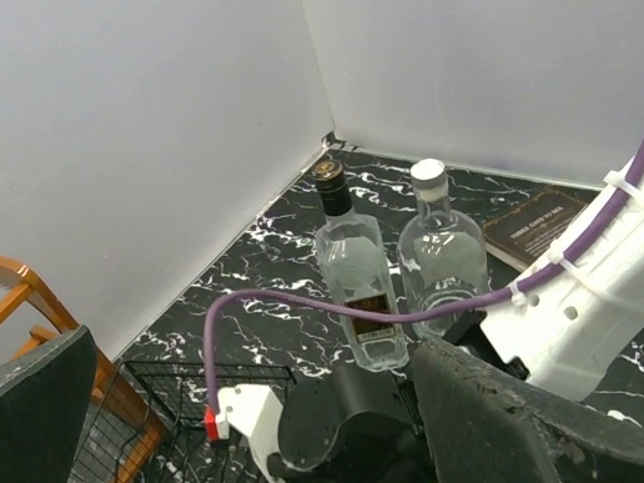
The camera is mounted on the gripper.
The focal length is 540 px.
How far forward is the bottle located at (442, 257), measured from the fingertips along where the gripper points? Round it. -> ~0.29 m
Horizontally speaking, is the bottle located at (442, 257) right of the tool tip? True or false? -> true
